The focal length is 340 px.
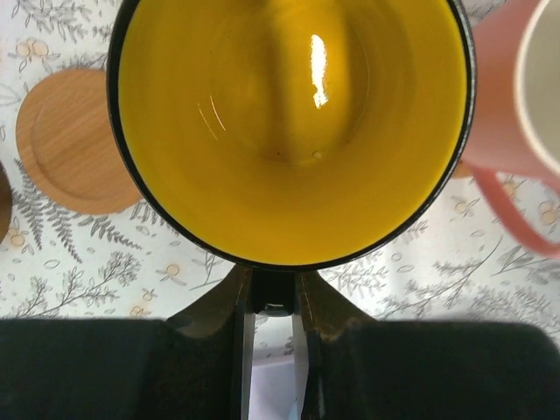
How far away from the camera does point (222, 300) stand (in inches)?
3.53

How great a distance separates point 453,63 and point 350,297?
0.188 m

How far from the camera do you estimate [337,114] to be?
0.448 ft

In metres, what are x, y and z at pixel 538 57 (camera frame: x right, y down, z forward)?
(0.152, -0.093, 0.199)

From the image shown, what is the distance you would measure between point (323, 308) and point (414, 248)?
0.174m

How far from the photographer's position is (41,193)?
0.730ft

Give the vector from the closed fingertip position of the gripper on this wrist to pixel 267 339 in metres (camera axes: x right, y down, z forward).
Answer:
(-0.007, 0.072, 0.099)

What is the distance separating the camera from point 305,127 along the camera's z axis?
0.139 m

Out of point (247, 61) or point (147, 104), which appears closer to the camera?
point (147, 104)

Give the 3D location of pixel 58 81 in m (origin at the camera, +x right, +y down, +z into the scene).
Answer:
(-0.134, -0.080, 0.202)

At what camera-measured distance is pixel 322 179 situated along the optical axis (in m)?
0.129

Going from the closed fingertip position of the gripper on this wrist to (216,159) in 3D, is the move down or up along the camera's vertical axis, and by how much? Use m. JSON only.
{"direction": "up", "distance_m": 0.038}

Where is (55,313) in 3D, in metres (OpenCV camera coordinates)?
(-0.161, 0.070, 0.240)

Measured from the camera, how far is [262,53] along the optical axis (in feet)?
0.435

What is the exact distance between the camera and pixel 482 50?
132 mm

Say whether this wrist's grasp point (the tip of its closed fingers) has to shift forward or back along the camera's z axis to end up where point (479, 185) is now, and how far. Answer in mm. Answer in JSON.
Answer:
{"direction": "forward", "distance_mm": 43}

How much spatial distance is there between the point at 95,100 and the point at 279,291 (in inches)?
6.66

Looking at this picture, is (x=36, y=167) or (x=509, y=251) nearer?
(x=36, y=167)

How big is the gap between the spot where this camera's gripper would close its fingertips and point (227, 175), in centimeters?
4.6

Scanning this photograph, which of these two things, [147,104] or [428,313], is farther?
[428,313]

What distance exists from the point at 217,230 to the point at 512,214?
155 mm

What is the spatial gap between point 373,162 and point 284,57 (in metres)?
0.055

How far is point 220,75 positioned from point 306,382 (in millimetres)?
110

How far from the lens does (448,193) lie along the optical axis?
0.755 ft

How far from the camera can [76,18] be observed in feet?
0.663

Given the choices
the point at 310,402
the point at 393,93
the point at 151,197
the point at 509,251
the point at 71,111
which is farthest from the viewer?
the point at 509,251

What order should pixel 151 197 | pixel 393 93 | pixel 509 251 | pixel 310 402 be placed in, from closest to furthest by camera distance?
pixel 310 402
pixel 151 197
pixel 393 93
pixel 509 251
